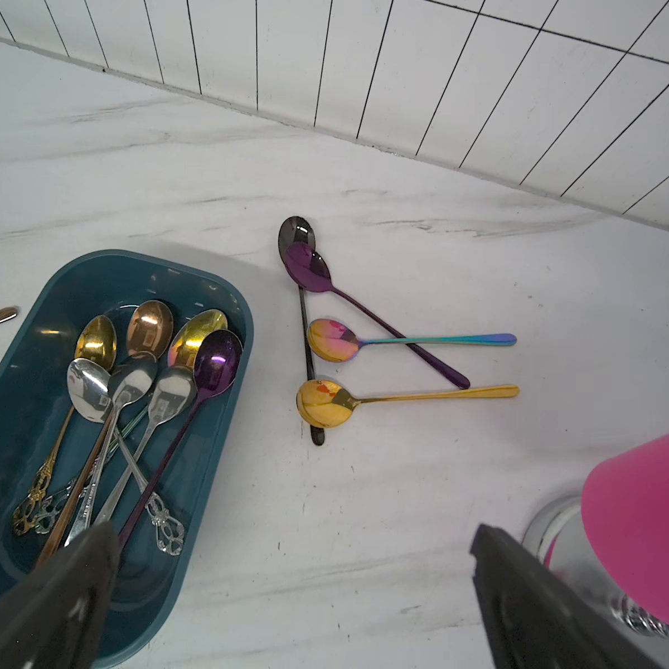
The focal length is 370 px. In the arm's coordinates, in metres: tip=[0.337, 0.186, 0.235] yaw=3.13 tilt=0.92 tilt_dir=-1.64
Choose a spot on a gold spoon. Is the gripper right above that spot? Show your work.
Gold spoon: pixel (325, 400)
Going straight down, the gripper lands at: (273, 537)
Offset right in the picture ≈ 0.039 m
Offset up in the picture ≈ 0.094 m
Picture right, in the arm's axes = (cos(yaw), sin(yaw)) = (cos(3.13), sin(3.13)) = (-1.000, 0.012)
Picture up, in the arm's axes = (-sin(yaw), cos(yaw)) = (-0.012, -1.000)
Move = offset right × picture right + offset up × picture up = 0.039 × (-1.000, 0.012) + 0.094 × (-0.012, -1.000) = (-0.040, -0.094) m
Goal = tip + move = (0.337, 0.186) + (-0.040, -0.094) = (0.297, 0.092) m
Distance to move = √((-0.040)² + (-0.094)²) = 0.102 m
Lined up (within 0.02 m)? 0.102 ≥ 0.02, so no
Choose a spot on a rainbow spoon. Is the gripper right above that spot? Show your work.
Rainbow spoon: pixel (335, 344)
Going straight down, the gripper lands at: (273, 537)
Offset right in the picture ≈ 0.050 m
Offset up in the picture ≈ 0.144 m
Picture right, in the arm's axes = (cos(yaw), sin(yaw)) = (cos(3.13), sin(3.13)) = (-1.000, 0.012)
Picture up, in the arm's axes = (-sin(yaw), cos(yaw)) = (-0.012, -1.000)
Move = offset right × picture right + offset up × picture up = 0.050 × (-1.000, 0.012) + 0.144 × (-0.012, -1.000) = (-0.052, -0.143) m
Goal = tip + move = (0.337, 0.186) + (-0.052, -0.143) = (0.285, 0.043) m
Distance to move = √((-0.052)² + (-0.143)²) = 0.152 m
Lined up (within 0.02 m)? 0.152 ≥ 0.02, so no
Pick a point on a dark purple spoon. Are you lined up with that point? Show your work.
Dark purple spoon: pixel (306, 266)
Going straight down, the gripper lands at: (273, 537)
Offset right in the picture ≈ 0.024 m
Offset up in the picture ≈ 0.218 m
Picture right, in the arm's axes = (cos(yaw), sin(yaw)) = (cos(3.13), sin(3.13)) = (-1.000, 0.012)
Picture up, in the arm's axes = (-sin(yaw), cos(yaw)) = (-0.012, -1.000)
Move = offset right × picture right + offset up × picture up = 0.024 × (-1.000, 0.012) + 0.218 × (-0.012, -1.000) = (-0.027, -0.218) m
Goal = tip + move = (0.337, 0.186) + (-0.027, -0.218) = (0.310, -0.032) m
Distance to move = √((-0.027)² + (-0.218)²) = 0.220 m
Lined up (within 0.02 m)? 0.220 ≥ 0.02, so no
